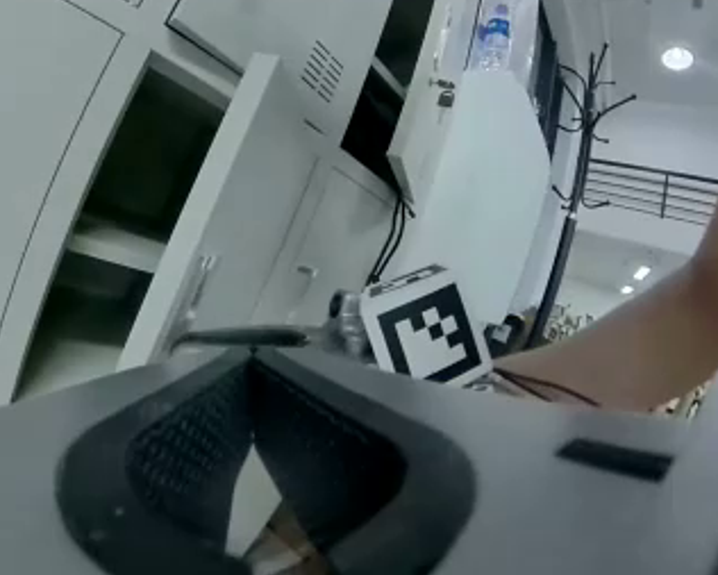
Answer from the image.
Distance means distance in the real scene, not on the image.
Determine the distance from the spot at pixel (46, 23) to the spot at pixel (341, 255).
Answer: approximately 48.8cm
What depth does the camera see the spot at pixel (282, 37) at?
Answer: approximately 31.6cm
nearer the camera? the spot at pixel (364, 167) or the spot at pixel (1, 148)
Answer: the spot at pixel (1, 148)
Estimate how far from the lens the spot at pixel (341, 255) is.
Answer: approximately 55.2cm
